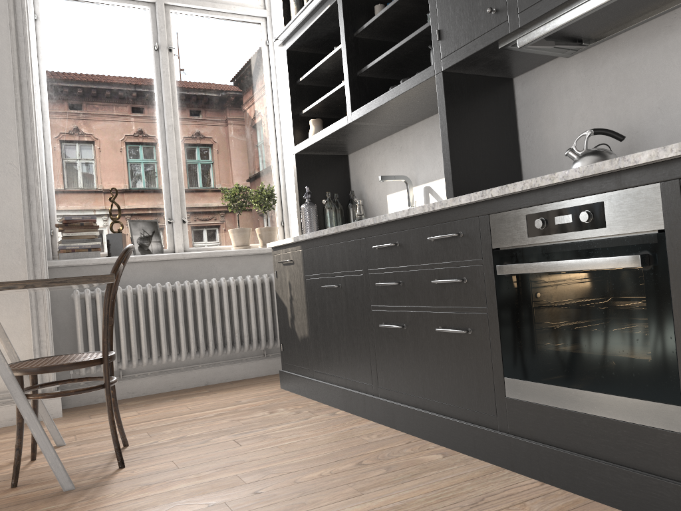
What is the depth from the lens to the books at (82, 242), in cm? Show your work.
Edges: (58, 242), (100, 241)
Actual size across the view ≈ 28.3 cm
Size in the image = √((100 − 58)² + (242 − 241)²) = 42 px
Focal length ≈ 590 px
Distance = focal length × actual size / size in the image = 590 × 28.3 / 42 = 397.5 cm
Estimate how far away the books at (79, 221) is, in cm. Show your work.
Edges: (61, 221), (96, 221)
Actual size across the view ≈ 23.4 cm
Size in the image = 96 − 61 = 35 px
Distance = focal length × actual size / size in the image = 590 × 23.4 / 35 = 394.5 cm
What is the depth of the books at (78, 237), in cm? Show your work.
Edges: (61, 238), (98, 237)
Actual size across the view ≈ 25.0 cm
Size in the image = √((98 − 61)² + (238 − 237)²) = 37 px
Distance = focal length × actual size / size in the image = 590 × 25.0 / 37 = 398.6 cm
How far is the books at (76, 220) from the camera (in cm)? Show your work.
Edges: (60, 221), (96, 220)
Actual size across the view ≈ 24.5 cm
Size in the image = √((96 − 60)² + (221 − 220)²) = 36 px
Distance = focal length × actual size / size in the image = 590 × 24.5 / 36 = 401.5 cm
